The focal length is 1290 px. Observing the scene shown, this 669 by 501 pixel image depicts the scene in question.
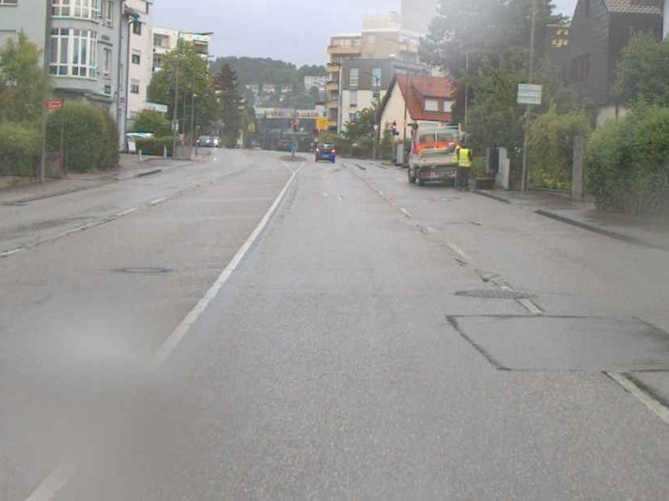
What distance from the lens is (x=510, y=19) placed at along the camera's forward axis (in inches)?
2729

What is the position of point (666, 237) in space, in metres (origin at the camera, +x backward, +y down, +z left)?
(-21.96, -0.22, -5.70)

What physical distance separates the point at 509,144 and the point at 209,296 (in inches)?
1458

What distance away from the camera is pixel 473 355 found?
9.83 meters

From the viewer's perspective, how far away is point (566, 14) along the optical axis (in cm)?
6737

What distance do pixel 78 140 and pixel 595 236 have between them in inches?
1464

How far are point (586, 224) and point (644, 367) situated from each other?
56.3 ft

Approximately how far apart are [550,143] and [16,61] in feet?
107

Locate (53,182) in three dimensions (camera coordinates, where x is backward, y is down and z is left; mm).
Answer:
(-43444, -2169, 9312)

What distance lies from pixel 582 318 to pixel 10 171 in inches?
1237

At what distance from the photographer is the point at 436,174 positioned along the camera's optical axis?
5013 cm

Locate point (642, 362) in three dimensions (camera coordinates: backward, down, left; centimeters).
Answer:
(-961, 79, -229)

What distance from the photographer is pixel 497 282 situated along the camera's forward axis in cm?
1515

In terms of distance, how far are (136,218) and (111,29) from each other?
178 feet

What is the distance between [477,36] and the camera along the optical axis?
227 feet

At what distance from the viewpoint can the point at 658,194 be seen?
87.2 ft

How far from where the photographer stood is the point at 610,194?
101 feet

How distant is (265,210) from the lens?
98.9 feet
